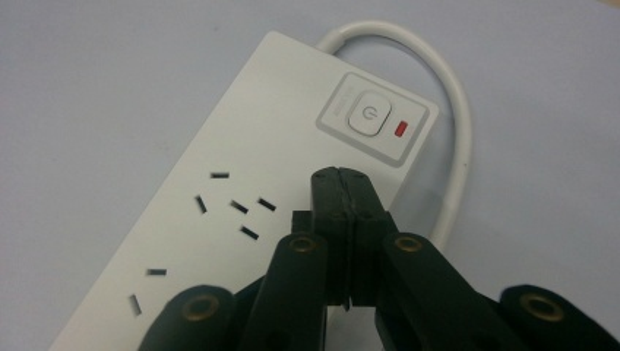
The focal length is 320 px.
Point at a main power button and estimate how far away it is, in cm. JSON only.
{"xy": [370, 110], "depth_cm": 12.9}
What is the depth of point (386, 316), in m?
0.071
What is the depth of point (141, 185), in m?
0.160
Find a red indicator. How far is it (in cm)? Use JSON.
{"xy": [401, 127], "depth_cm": 12.7}
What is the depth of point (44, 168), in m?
0.169
